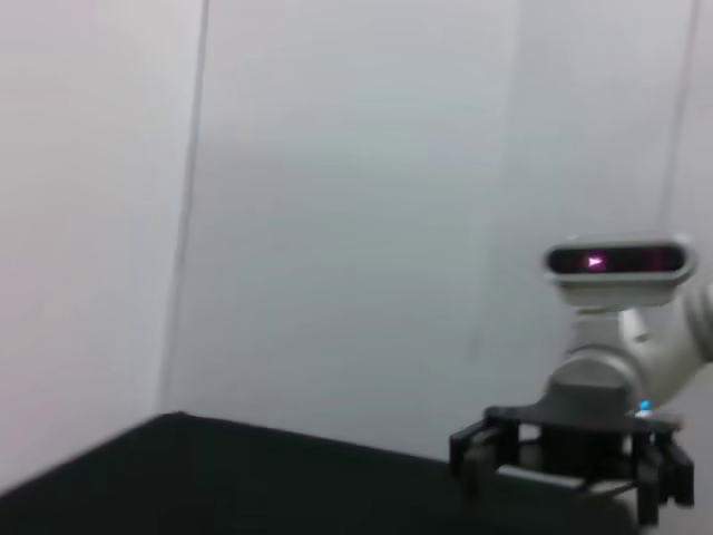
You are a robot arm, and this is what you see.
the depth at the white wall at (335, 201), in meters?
0.899 m
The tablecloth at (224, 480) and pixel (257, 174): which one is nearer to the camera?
The tablecloth at (224, 480)
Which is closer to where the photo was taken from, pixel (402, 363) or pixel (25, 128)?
Pixel (25, 128)
